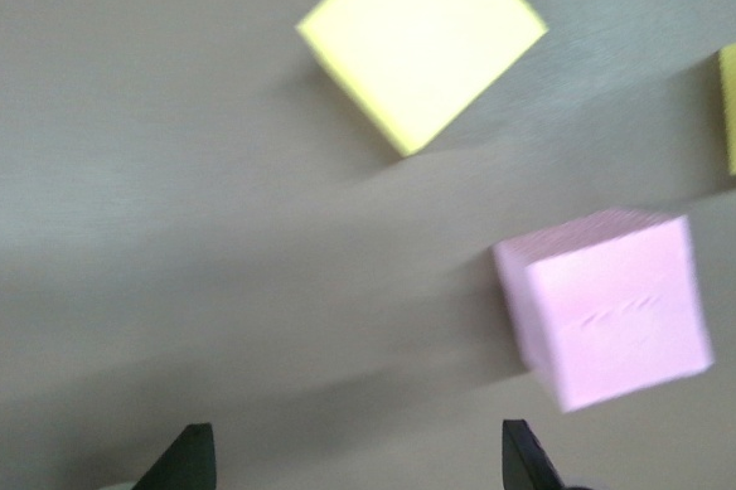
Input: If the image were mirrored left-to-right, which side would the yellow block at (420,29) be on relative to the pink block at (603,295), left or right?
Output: Right.
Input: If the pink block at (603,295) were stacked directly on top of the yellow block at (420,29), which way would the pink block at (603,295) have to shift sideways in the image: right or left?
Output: Left.
